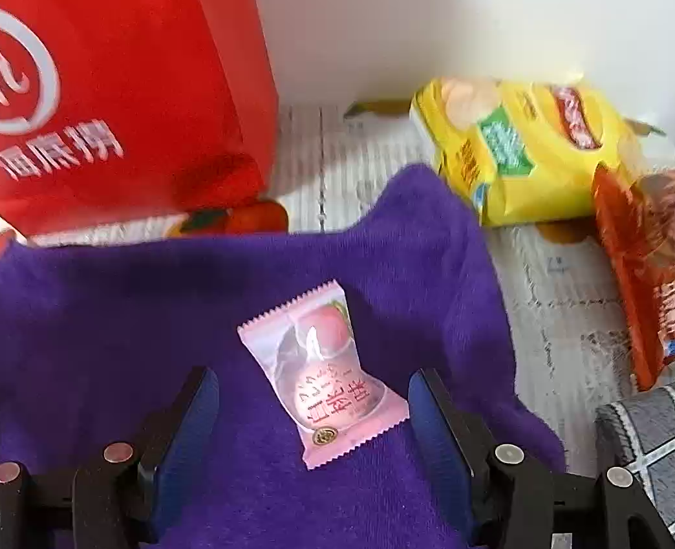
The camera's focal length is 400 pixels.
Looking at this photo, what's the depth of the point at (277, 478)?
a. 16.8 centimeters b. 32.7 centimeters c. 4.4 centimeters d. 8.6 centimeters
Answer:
a
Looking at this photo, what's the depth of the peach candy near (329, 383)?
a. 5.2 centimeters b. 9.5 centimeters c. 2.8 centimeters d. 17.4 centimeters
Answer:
d
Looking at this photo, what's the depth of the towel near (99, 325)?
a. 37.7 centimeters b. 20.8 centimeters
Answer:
b
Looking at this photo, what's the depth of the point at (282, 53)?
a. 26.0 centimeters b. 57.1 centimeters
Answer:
a
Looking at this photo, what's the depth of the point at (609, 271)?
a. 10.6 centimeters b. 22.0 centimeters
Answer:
b
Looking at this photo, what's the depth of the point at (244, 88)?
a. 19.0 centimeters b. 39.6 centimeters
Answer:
a
